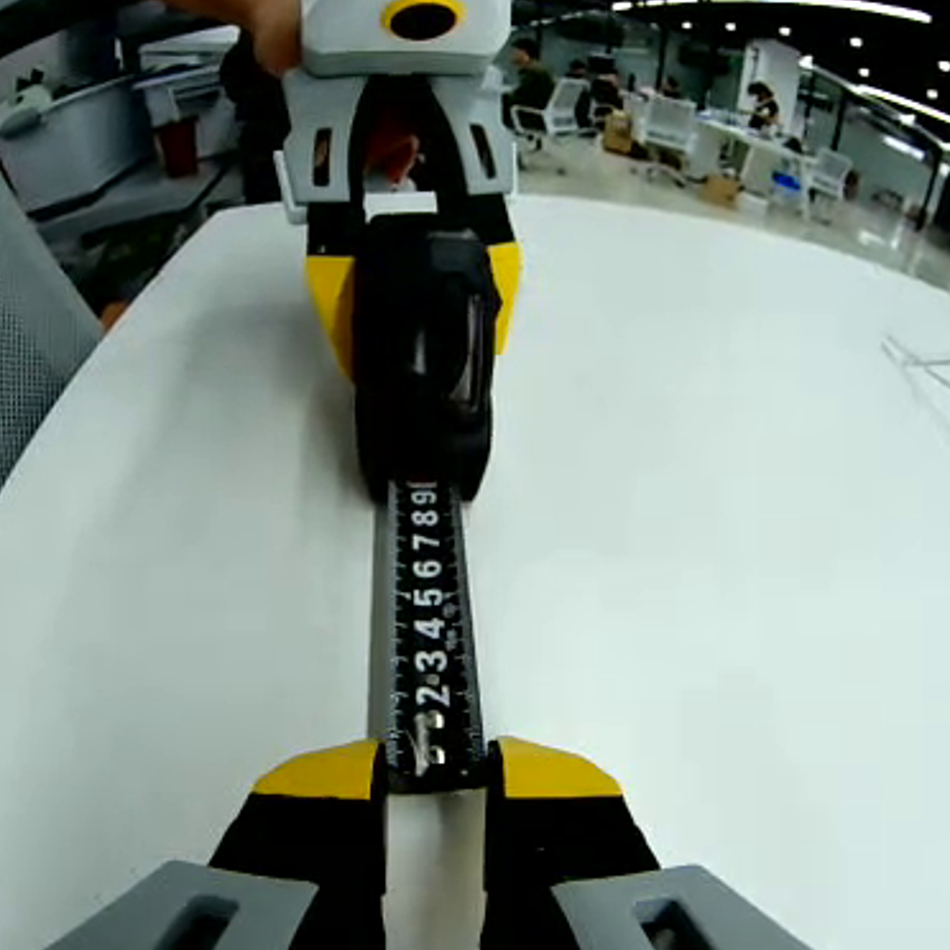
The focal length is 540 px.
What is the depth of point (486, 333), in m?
0.17
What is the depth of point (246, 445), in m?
0.22
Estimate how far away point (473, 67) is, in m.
0.17
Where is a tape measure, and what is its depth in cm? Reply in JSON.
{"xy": [435, 716], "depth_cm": 12.0}
